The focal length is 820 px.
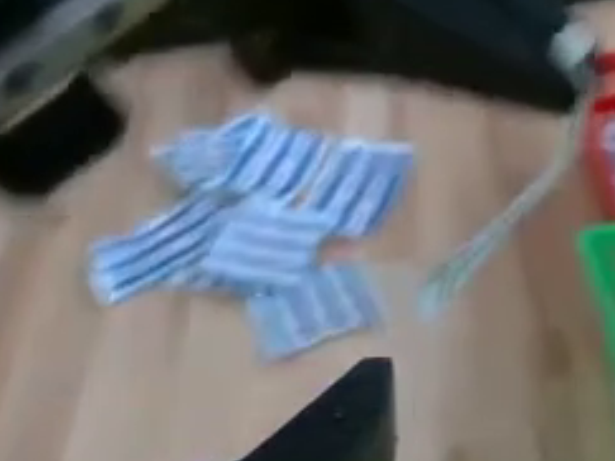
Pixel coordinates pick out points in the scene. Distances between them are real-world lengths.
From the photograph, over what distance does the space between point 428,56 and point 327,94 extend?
465 mm

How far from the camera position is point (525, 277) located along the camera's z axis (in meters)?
0.43

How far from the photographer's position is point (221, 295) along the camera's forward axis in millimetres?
468

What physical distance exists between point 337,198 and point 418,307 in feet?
0.35

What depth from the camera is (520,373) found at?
0.39 m

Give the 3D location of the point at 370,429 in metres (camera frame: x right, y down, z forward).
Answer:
(0.007, 0.020, 0.083)

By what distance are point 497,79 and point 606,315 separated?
0.22 m

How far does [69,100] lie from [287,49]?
50 mm

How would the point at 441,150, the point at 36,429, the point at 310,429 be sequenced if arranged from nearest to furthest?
the point at 310,429, the point at 36,429, the point at 441,150

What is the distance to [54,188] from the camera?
192 mm

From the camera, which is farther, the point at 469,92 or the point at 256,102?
the point at 256,102

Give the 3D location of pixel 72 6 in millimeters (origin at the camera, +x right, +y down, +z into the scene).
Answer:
(-44, -43, 170)

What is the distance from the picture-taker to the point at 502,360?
393 mm

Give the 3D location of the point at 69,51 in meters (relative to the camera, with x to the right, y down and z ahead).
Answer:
(-0.045, -0.034, 0.170)

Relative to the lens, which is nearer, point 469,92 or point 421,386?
point 469,92

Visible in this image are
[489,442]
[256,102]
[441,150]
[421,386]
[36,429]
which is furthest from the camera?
[256,102]

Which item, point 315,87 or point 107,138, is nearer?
point 107,138

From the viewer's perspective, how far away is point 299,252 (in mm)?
478

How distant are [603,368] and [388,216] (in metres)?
0.17

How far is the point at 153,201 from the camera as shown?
1.790 feet

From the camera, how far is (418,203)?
495mm

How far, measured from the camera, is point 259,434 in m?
0.39

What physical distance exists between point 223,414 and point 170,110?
290 mm
